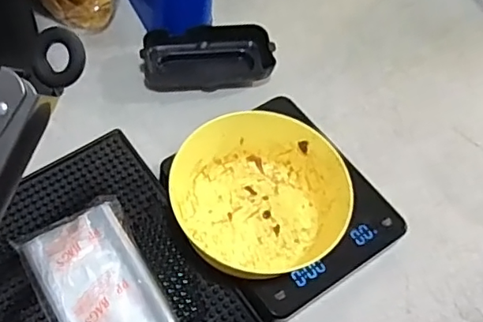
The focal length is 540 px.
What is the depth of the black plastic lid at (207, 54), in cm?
46.8
